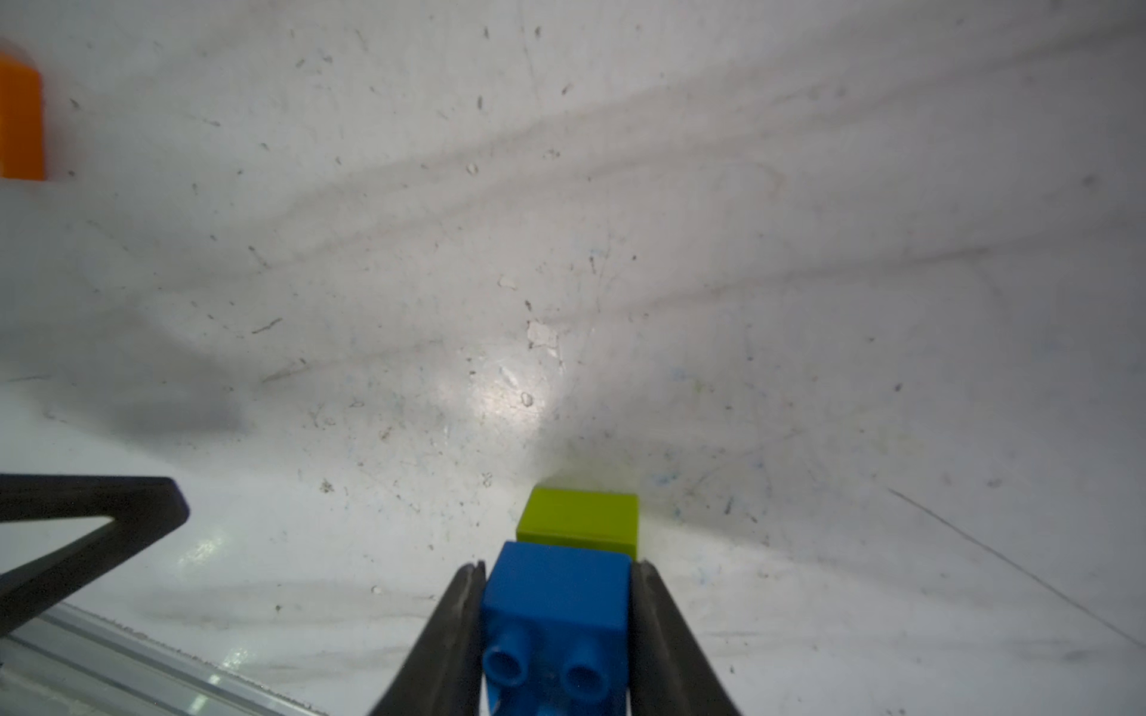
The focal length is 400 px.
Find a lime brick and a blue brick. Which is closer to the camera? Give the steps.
Lime brick: pixel (580, 517), depth ≈ 10.1 cm
Blue brick: pixel (554, 595), depth ≈ 8.1 cm
Compare the depths: 8.1 < 10.1
Closer: blue brick
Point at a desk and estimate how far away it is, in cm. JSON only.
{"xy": [557, 185], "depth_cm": 9.1}
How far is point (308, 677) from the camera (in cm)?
16.3
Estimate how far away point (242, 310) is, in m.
0.118
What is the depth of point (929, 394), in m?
0.087
